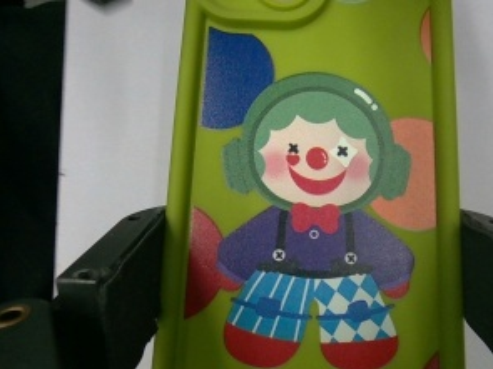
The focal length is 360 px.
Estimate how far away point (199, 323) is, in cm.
7.8
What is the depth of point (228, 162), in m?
0.08
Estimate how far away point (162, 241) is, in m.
0.08
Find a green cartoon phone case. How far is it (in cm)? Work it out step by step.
Position in the image: (313, 296)
Endpoints: (167, 200), (457, 200)
Apparent size = 457 - 167 = 290 px
Actual size ~ 6.5 cm
Distance = focal length * actual size / apparent size = 360 * 6.5 / 290 = 8.1 cm
